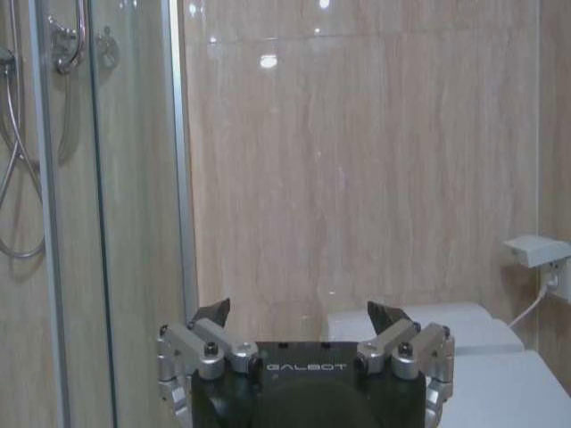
Pixel 100,153 is at a depth of 50 centimetres.
The Euclidean distance from pixel 284,267 to the glossy wall tiles located at 267,61 measures 48 centimetres.
By my estimate, pixel 478,35 is 86 centimetres from the camera.
From the lens, pixel 190,60 is about 89 centimetres away.
